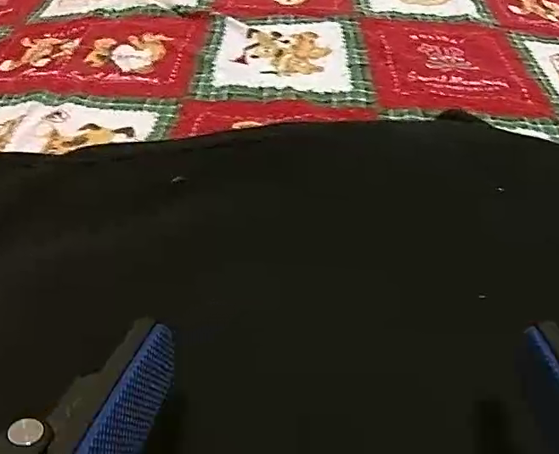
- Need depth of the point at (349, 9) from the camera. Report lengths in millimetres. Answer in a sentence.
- The point at (349, 9) appears at a camera distance of 309 mm.
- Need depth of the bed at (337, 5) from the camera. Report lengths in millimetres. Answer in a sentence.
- The bed at (337, 5) appears at a camera distance of 313 mm.
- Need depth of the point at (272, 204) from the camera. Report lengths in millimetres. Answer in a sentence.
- The point at (272, 204) appears at a camera distance of 180 mm.
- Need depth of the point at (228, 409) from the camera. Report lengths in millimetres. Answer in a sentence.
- The point at (228, 409) appears at a camera distance of 133 mm.
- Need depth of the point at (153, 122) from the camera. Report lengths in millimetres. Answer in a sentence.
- The point at (153, 122) appears at a camera distance of 238 mm.
